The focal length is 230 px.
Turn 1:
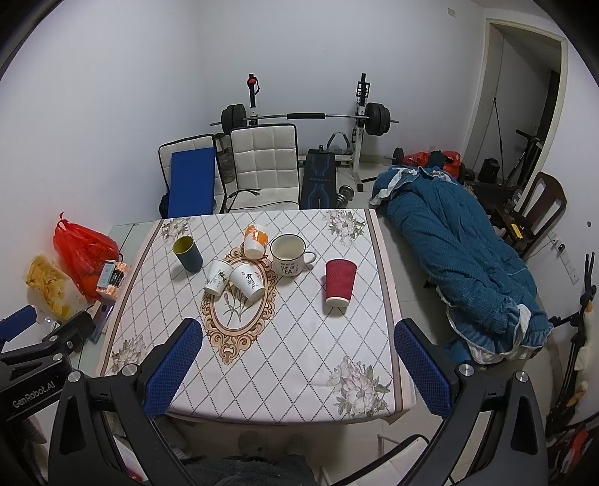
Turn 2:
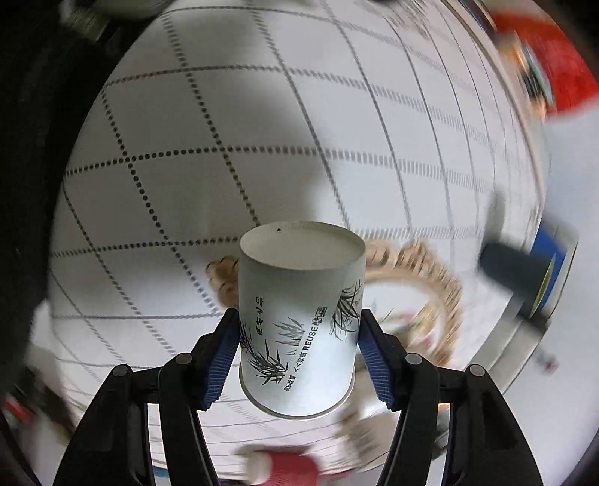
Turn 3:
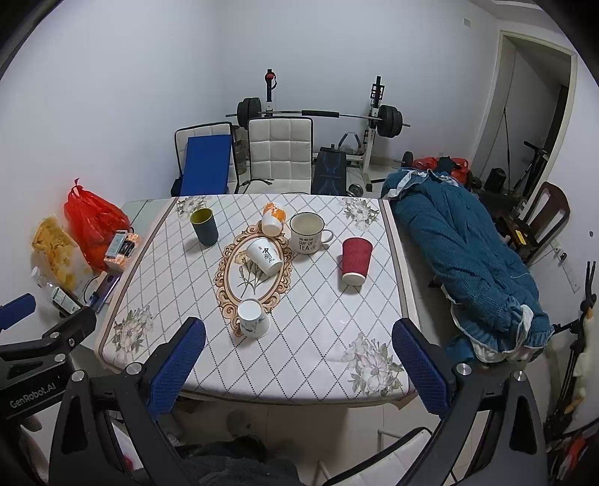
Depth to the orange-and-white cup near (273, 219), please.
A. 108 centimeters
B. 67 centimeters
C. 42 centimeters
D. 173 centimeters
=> B.
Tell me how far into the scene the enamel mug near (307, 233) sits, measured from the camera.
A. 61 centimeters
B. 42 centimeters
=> A.
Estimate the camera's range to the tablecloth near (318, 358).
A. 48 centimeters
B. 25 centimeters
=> A.
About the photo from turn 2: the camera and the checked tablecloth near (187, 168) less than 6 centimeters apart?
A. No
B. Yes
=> A.
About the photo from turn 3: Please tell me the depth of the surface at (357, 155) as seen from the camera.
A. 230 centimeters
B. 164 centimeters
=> A.
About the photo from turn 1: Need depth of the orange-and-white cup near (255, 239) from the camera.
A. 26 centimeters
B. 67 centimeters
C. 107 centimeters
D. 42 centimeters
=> B.
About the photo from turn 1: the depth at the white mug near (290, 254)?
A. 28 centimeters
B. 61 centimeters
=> B.
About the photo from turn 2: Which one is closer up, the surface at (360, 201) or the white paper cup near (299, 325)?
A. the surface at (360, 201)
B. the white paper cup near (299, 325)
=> B.
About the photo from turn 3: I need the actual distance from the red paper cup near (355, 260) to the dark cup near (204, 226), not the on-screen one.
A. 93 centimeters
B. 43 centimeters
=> B.
